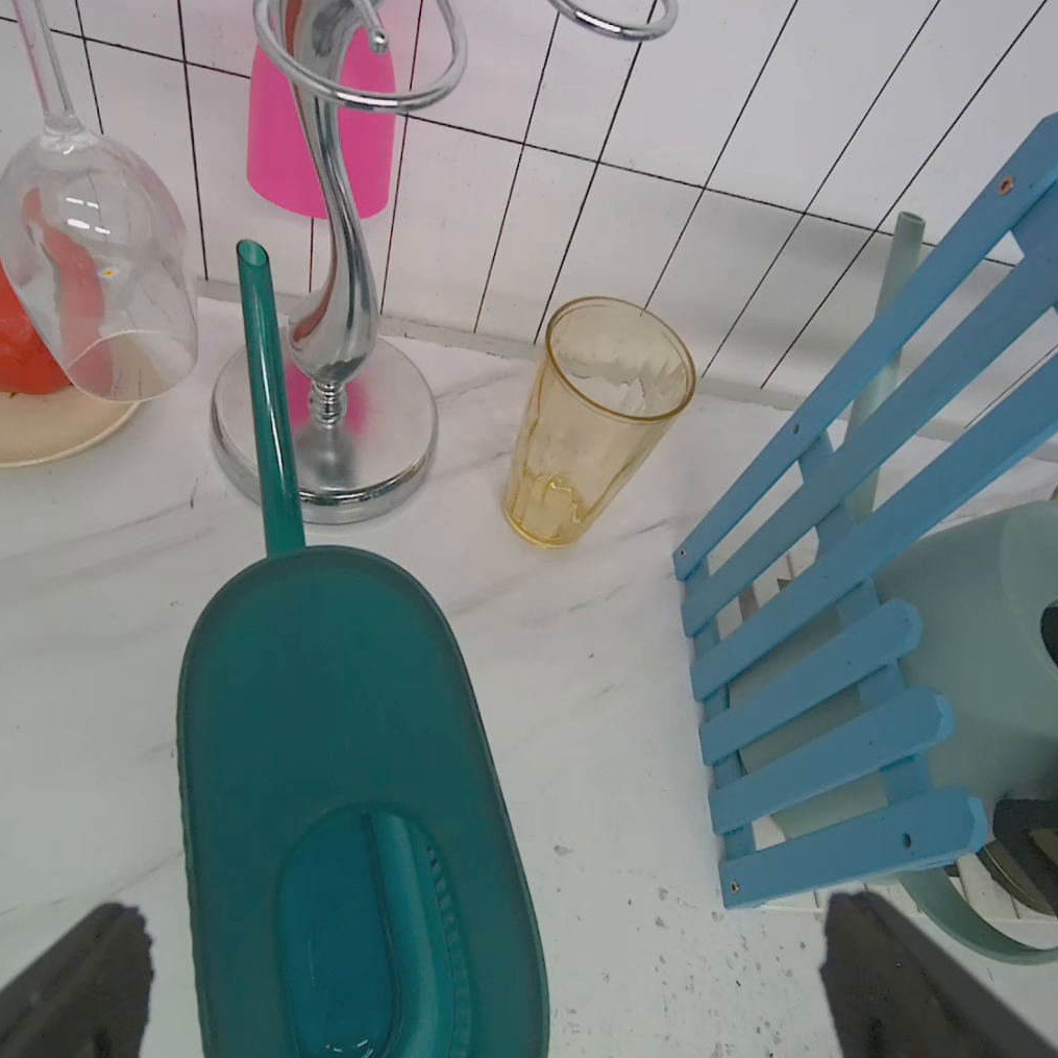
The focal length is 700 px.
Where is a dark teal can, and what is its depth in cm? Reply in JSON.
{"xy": [347, 767], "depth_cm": 19.8}
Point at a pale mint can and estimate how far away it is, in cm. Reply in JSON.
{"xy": [997, 636], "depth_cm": 26.6}
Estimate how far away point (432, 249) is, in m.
0.506
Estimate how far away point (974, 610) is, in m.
0.274
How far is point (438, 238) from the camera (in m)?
0.498
